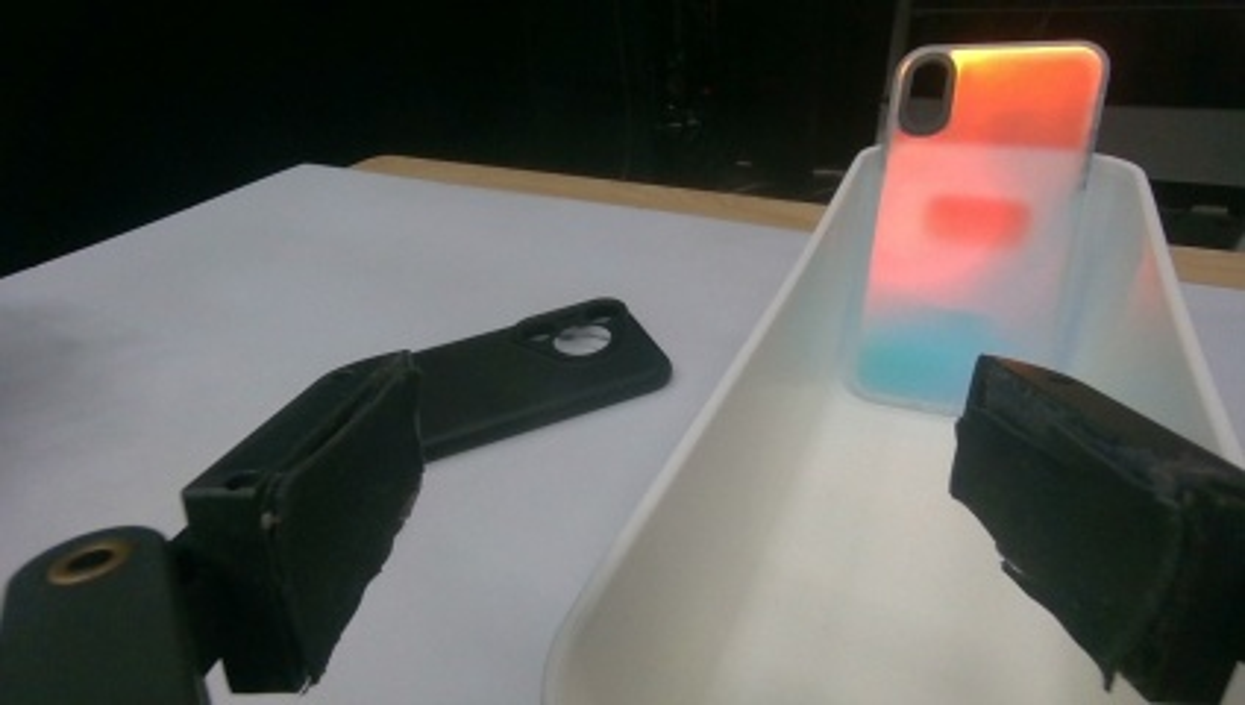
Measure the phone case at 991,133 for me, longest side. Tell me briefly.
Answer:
It comes to about 145 mm.
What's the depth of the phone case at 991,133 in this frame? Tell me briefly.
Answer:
About 251 mm.
